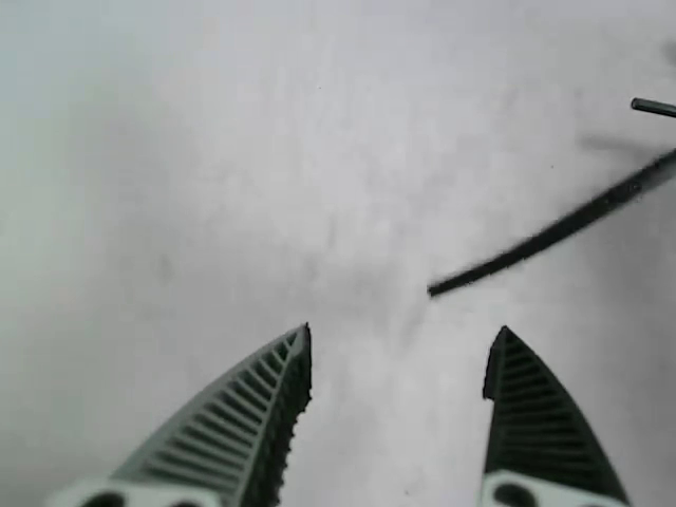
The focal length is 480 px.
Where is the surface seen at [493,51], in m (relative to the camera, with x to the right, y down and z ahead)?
(0.059, -0.078, 0.183)

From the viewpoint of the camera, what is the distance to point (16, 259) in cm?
19.6

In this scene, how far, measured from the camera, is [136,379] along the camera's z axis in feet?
0.593

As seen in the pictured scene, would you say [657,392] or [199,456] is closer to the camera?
[199,456]

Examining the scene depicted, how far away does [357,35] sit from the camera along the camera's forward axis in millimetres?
191

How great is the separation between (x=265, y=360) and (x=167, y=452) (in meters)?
0.032

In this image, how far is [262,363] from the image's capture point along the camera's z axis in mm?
107

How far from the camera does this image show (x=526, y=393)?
3.89 inches

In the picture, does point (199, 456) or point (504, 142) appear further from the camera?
point (504, 142)

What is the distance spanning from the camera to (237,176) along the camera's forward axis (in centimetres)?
18.8

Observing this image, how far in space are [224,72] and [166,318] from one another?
0.334ft

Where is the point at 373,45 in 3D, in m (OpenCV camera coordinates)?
(0.014, -0.083, 0.189)

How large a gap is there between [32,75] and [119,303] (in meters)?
0.111

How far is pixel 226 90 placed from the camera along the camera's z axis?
0.195 meters

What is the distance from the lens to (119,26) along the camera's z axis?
0.674ft

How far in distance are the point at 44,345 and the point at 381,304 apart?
13.3cm

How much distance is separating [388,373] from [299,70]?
12.3cm

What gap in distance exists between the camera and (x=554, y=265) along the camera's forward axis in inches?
6.58

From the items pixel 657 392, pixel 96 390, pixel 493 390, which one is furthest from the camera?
pixel 96 390

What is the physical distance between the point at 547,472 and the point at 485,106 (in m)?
0.137

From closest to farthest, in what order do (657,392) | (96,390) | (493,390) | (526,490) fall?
(526,490)
(493,390)
(657,392)
(96,390)

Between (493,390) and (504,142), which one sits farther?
(504,142)

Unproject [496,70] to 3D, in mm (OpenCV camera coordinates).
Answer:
(60, -70, 181)
